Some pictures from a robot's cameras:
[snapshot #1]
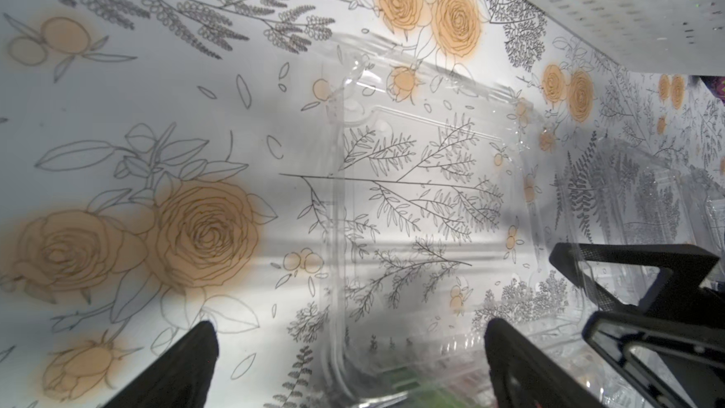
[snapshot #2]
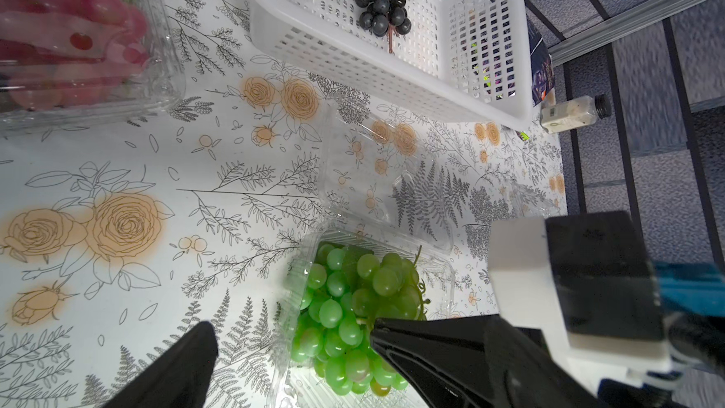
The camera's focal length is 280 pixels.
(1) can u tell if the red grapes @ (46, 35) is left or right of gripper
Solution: left
